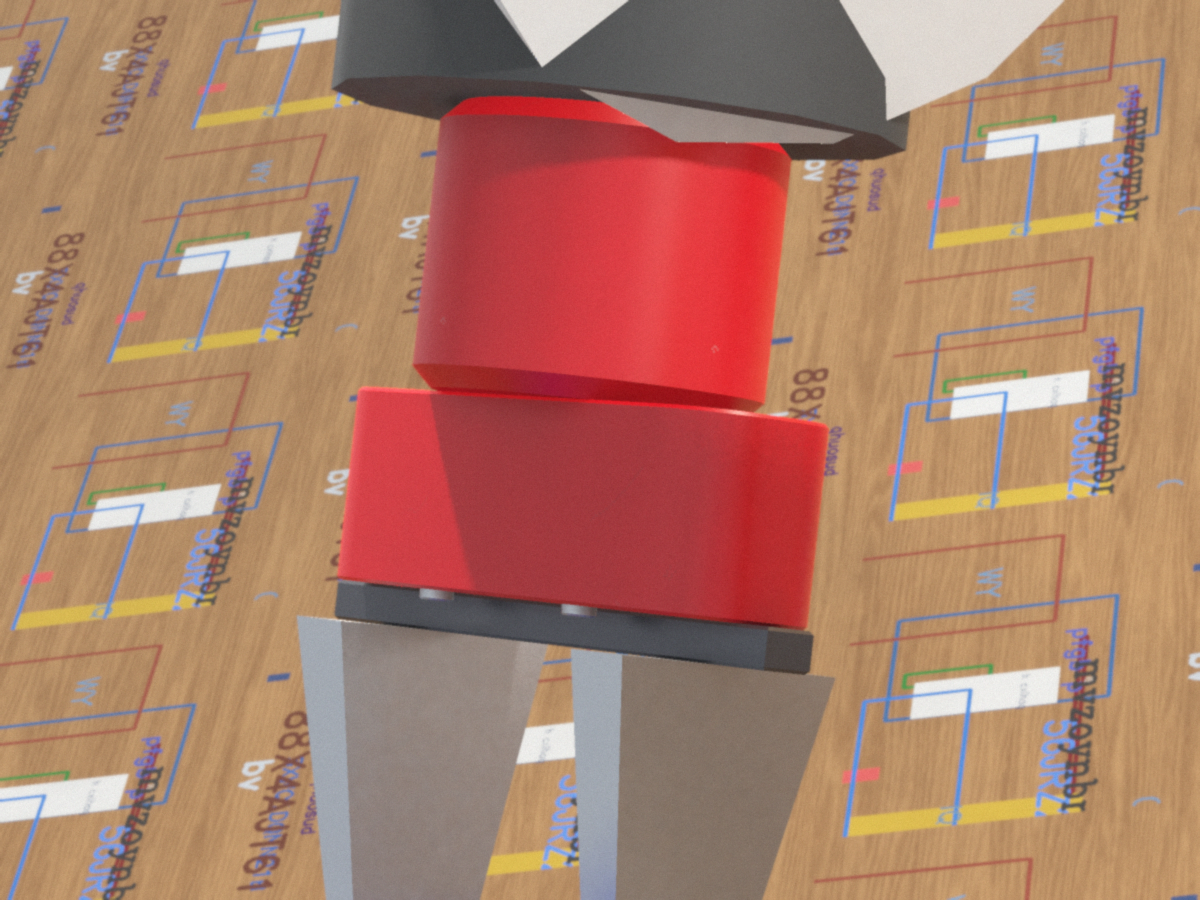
- nearer the camera, the point at (134, 140) or the point at (507, 830): The point at (507, 830).
- nearer the camera, the point at (454, 25) or the point at (568, 742): The point at (454, 25).
- nearer the camera, the point at (1107, 718) or the point at (565, 239): The point at (565, 239).
- lens-to-point at (638, 735) distance: 0.68 m.
- true distance the point at (638, 735) to the point at (134, 140): 2.81 m.
- 3D dist the point at (507, 830) to the point at (1107, 718): 0.34 m.
- d(the point at (565, 239), the point at (454, 25)): 0.03 m.
